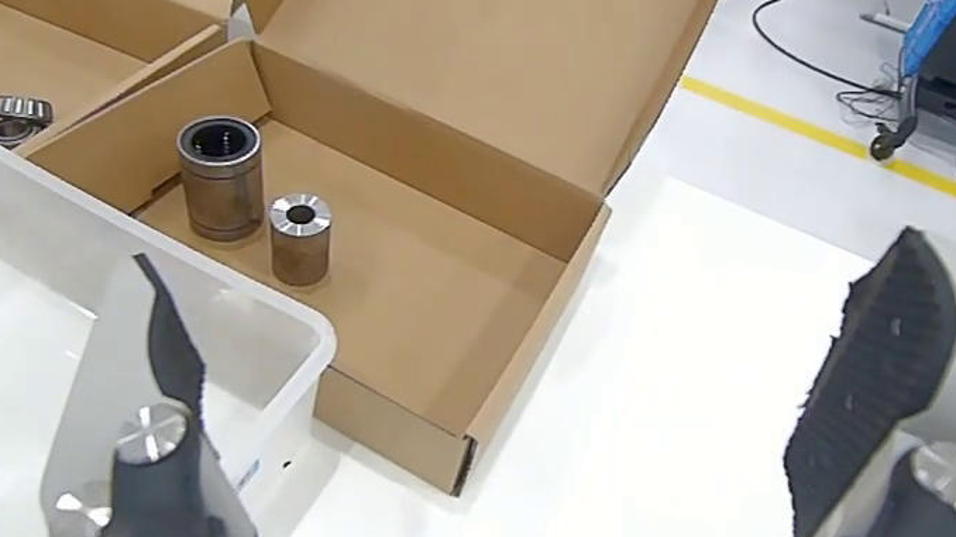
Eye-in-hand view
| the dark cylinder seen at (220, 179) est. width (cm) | 4.7 |
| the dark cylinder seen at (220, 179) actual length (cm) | 8.4 |
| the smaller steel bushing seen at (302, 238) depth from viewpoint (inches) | 16.5 |
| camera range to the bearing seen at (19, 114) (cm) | 47.3 |
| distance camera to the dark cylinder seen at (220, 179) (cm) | 42.4 |
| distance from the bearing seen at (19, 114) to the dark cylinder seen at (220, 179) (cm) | 18.4 |
